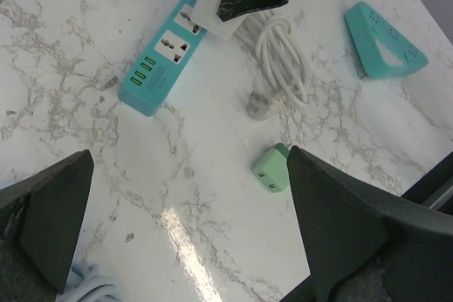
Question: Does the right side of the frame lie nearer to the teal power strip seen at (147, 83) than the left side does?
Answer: No.

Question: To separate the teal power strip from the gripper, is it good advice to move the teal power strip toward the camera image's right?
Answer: No.

